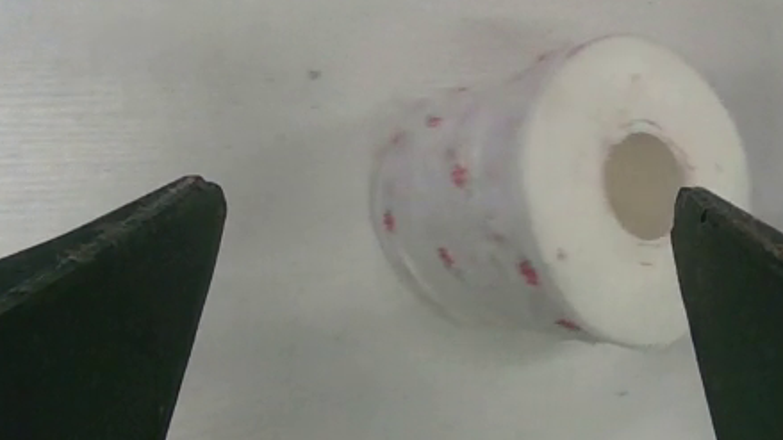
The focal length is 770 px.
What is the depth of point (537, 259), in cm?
24.9
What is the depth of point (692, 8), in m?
0.469
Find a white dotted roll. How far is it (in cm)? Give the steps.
Position in the image: (534, 168)
Edge pixels: (539, 329), (582, 45)
Size in pixels = sqrt((582 - 539)^2 + (329 - 45)^2) = 287 px
Actual size: about 10.1 cm
Depth = focal length * actual size / size in pixels = 770 * 10.1 / 287 = 27.1 cm
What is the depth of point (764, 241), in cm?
10.9
